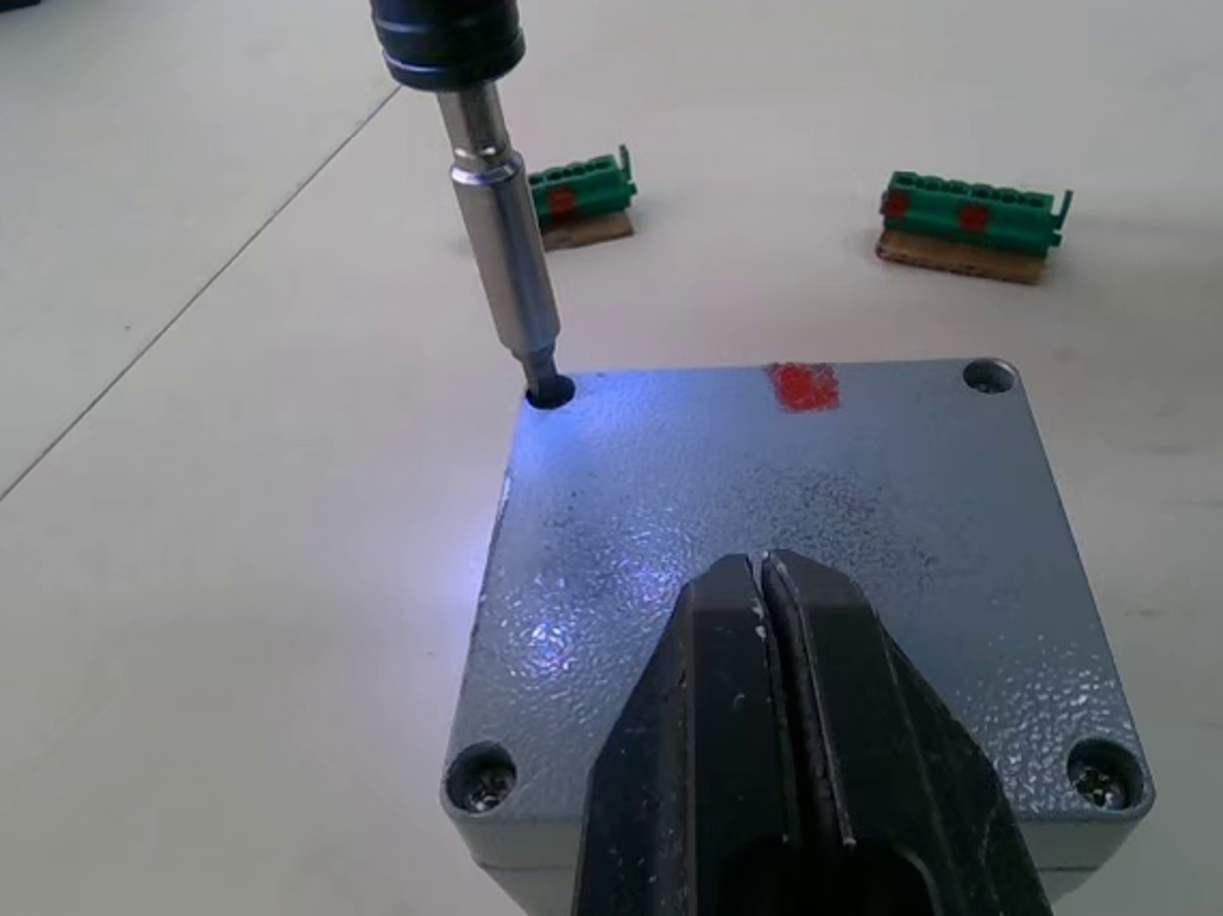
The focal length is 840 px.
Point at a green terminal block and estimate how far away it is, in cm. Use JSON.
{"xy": [921, 204], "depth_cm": 22.1}
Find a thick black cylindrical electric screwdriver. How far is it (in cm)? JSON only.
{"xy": [449, 48], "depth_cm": 9.1}
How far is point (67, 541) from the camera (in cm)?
18.3
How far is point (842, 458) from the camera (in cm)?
12.1
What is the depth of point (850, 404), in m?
0.129
